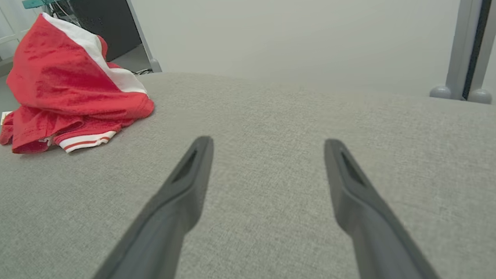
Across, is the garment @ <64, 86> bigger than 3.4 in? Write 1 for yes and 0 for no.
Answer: 1
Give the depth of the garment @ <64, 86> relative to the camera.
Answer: 336 mm
